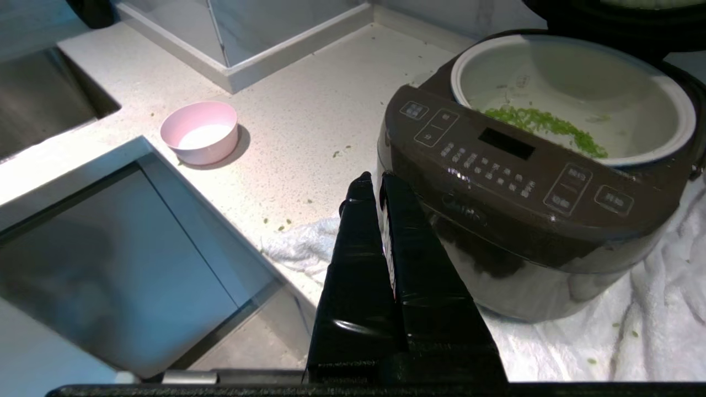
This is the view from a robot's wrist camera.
Guess how far point (624, 75) is from the lens. Round it.
Answer: 0.41 m
For the log: distance between point (642, 224) and point (531, 365)? Round it.
Answer: 0.19 m
What's the z-distance of point (221, 65) from the camera? Round it.
Answer: 0.66 m
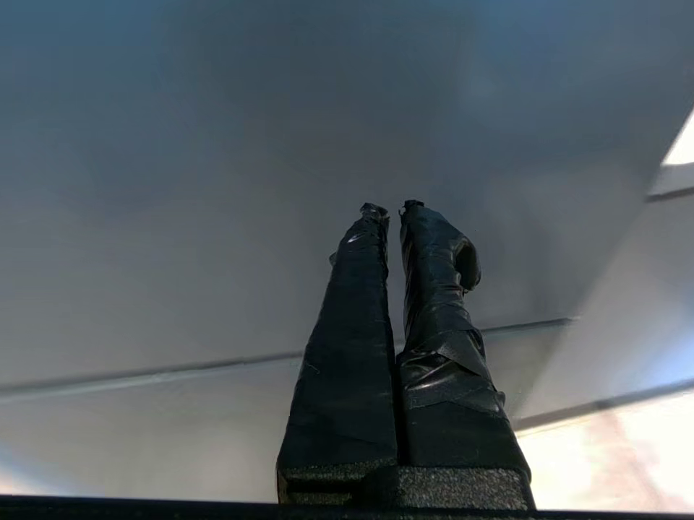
Guess how far point (50, 247) is from the lens. Round it.
Answer: 0.27 m
For the log: distance between point (77, 199) and point (109, 89)? Round it.
Answer: 0.07 m
What's the z-distance of point (601, 484) from the camera? Round it.
Answer: 1.05 m
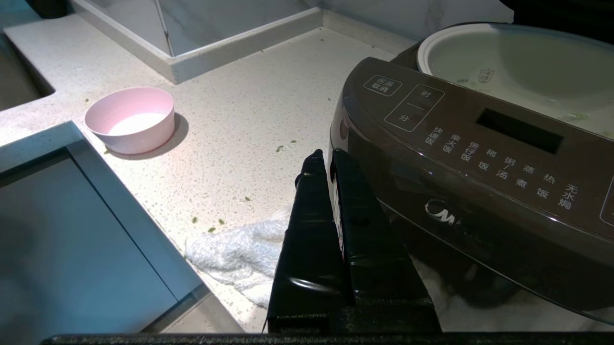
Guess how far point (219, 82) is from the lens. Round it.
Answer: 0.58 m
For the log: distance between point (361, 55) and point (178, 285)? Round it.
Answer: 0.85 m
What's the z-distance of point (60, 17) from the camera? Round it.
Answer: 0.76 m
